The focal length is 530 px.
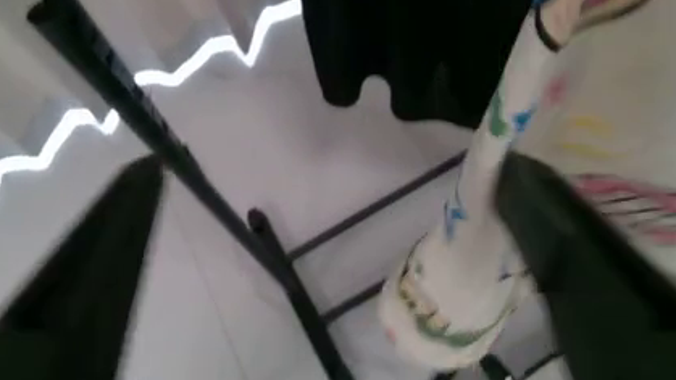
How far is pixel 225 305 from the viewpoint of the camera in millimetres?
998

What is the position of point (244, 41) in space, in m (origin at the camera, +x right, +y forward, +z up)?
(-0.224, 1.230, 0.357)

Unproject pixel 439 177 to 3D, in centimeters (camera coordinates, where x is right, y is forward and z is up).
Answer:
(20.1, 106.8, 2.4)

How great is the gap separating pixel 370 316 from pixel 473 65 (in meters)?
0.524

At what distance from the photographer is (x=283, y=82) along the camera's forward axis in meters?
1.231

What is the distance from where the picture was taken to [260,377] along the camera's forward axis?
925 millimetres

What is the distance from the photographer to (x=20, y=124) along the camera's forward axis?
1.114 metres

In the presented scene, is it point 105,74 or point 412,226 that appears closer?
point 105,74

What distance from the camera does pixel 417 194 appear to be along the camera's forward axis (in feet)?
3.477

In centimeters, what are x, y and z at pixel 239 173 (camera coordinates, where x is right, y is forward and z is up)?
(-21.6, 113.2, 3.7)

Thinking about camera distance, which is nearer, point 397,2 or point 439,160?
point 397,2

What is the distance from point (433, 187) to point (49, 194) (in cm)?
84.7

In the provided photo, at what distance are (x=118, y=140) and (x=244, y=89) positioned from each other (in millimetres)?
319

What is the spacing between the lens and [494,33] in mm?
541

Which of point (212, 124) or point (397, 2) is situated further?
point (212, 124)

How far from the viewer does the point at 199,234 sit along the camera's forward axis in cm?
108.3

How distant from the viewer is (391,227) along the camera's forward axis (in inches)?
40.69

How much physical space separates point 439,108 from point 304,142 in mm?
489

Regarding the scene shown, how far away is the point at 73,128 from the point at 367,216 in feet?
2.410

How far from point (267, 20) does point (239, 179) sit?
42.5cm

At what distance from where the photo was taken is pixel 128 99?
0.459 m
